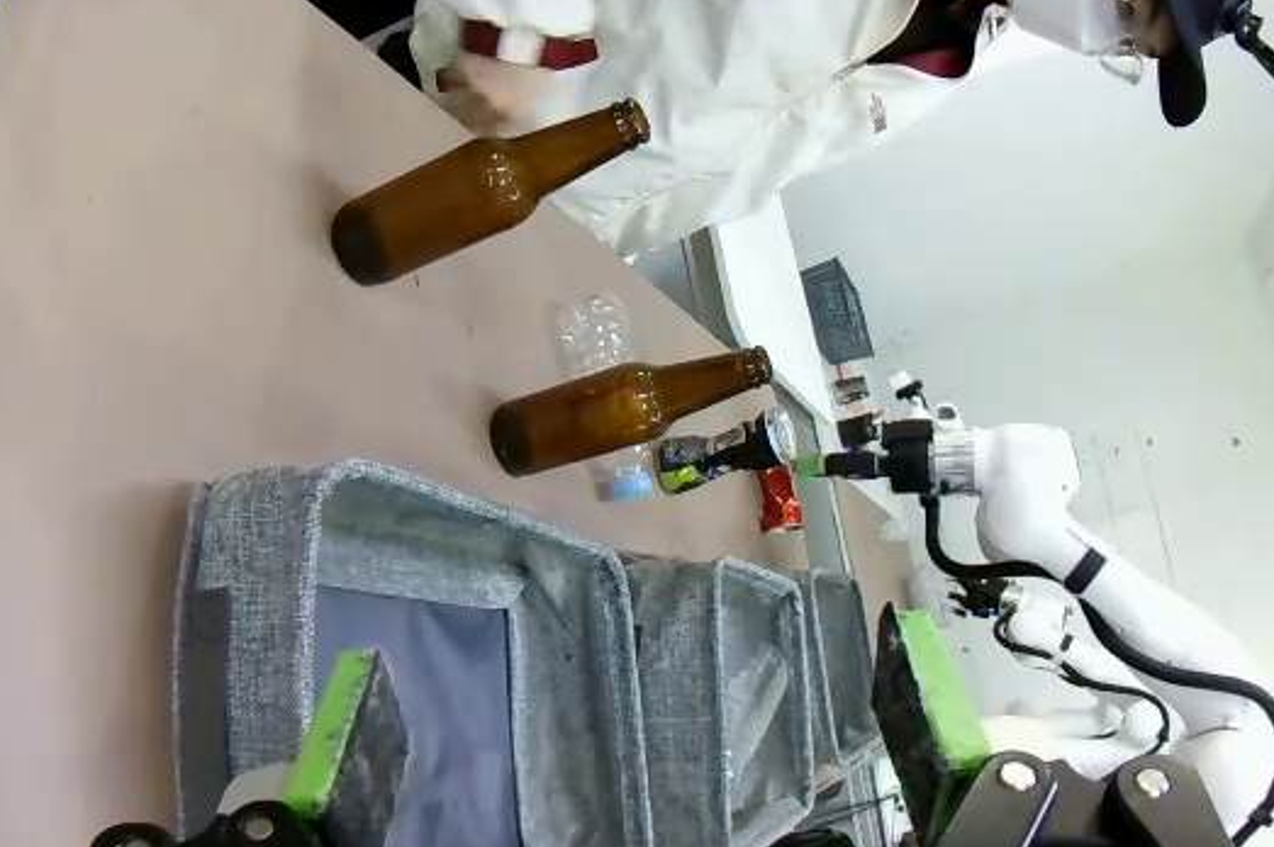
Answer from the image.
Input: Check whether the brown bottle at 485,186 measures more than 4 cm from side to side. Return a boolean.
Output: True
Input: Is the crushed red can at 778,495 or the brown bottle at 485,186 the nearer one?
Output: The brown bottle
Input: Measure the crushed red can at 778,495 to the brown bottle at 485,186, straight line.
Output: Approximately 76.9 cm
